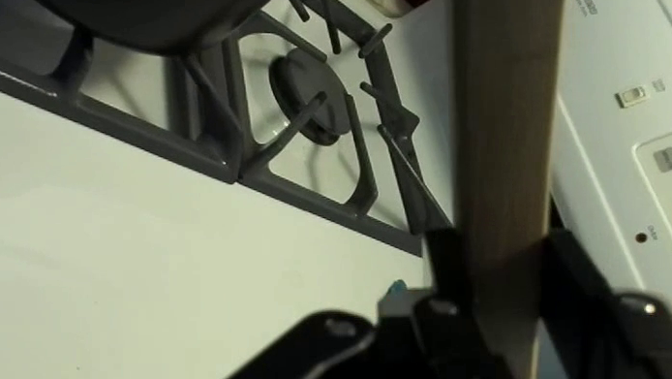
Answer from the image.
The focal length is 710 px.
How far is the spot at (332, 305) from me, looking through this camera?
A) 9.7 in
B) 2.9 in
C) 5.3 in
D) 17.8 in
D)
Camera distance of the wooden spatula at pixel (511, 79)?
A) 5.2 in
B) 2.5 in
A)
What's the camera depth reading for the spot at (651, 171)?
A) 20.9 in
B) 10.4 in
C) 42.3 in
A)
